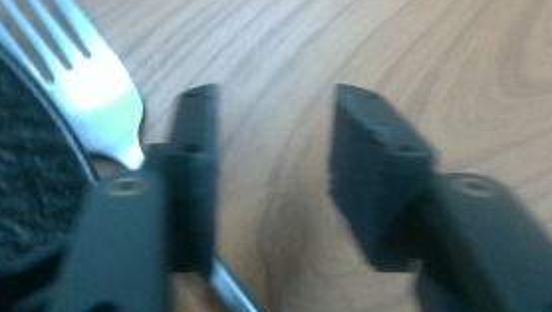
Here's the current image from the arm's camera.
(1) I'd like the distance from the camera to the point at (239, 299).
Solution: Approx. 113 mm.
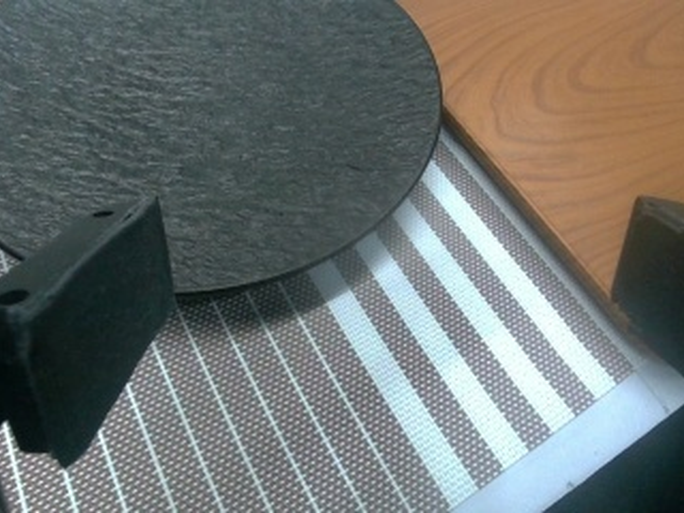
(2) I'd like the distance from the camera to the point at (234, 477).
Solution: Approx. 151 mm.
